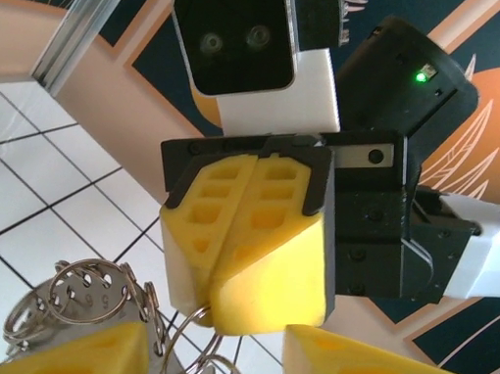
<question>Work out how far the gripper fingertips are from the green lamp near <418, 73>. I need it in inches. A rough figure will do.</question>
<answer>7in.</answer>
